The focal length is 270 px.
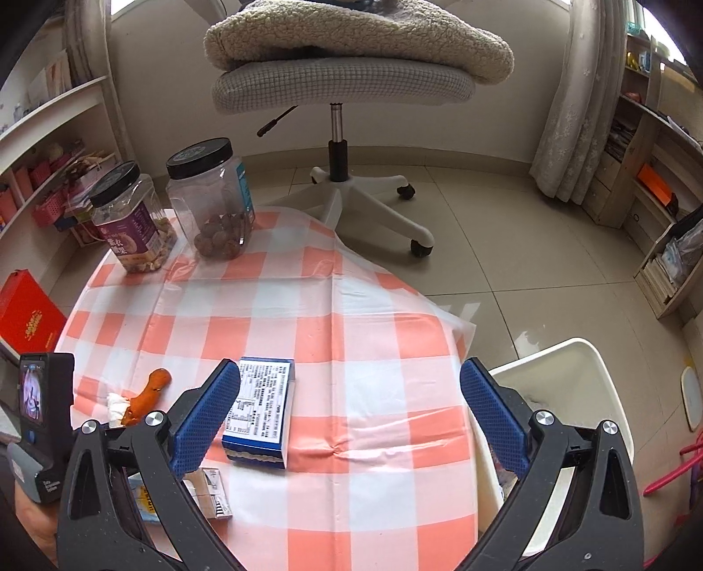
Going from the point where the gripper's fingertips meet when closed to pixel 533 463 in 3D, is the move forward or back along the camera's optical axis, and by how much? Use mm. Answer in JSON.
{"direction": "back", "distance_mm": 83}

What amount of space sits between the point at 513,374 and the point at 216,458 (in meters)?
0.323

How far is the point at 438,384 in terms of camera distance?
0.814 feet

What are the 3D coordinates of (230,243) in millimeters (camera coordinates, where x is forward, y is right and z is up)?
(358, -173, 62)

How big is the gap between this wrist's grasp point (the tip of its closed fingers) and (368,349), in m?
0.147

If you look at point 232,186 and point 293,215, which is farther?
point 293,215

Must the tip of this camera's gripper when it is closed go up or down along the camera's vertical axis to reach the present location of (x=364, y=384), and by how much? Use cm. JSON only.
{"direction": "down", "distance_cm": 5.7}

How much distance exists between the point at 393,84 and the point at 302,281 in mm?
318

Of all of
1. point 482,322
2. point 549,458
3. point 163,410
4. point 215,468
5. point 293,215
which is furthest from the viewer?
point 482,322

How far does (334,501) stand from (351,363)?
137mm

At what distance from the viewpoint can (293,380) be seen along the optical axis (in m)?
0.247

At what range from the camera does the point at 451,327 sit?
0.303 metres

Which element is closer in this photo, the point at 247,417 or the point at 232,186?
the point at 247,417

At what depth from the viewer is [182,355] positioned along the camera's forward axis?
26.6 centimetres

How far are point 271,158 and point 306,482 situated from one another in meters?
1.220

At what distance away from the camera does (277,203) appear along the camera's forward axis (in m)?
0.754

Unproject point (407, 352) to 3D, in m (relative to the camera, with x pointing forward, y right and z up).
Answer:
(0.273, 0.059, -0.067)

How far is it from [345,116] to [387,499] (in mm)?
1198

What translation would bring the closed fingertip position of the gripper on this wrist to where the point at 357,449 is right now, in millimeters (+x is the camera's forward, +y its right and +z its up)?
(79, 4, -107)

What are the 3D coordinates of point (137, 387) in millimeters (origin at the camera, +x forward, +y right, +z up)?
(230, -255, -119)

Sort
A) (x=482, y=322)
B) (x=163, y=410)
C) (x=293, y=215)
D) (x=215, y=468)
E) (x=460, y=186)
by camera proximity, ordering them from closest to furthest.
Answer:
(x=215, y=468) < (x=163, y=410) < (x=293, y=215) < (x=482, y=322) < (x=460, y=186)

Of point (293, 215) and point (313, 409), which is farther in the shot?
point (293, 215)

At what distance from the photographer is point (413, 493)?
0.589 feet

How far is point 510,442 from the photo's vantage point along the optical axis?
0.065 metres

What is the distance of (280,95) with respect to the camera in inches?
11.71

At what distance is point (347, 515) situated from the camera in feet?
0.550

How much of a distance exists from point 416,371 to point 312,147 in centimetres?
110.1
